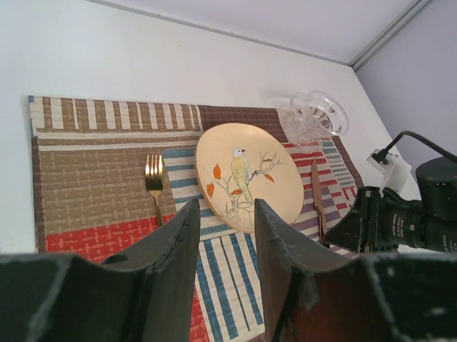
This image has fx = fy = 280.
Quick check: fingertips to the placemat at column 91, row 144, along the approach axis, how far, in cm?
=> 19.0 centimetres.
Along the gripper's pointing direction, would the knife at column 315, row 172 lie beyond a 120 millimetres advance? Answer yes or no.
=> Yes.
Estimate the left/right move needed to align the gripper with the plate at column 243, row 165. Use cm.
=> Right: 2.6 centimetres.
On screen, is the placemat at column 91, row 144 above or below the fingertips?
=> Above.
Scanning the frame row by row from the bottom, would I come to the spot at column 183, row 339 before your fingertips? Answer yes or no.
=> Yes.
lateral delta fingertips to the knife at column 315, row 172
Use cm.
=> Right: 17.4 centimetres.
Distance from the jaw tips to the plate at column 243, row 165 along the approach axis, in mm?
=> 229 millimetres.
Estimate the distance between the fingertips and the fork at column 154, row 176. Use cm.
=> 26.6 centimetres.
